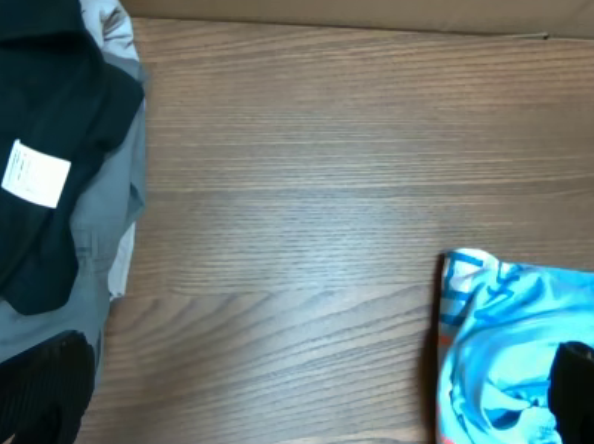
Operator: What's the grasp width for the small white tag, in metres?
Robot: 0.030
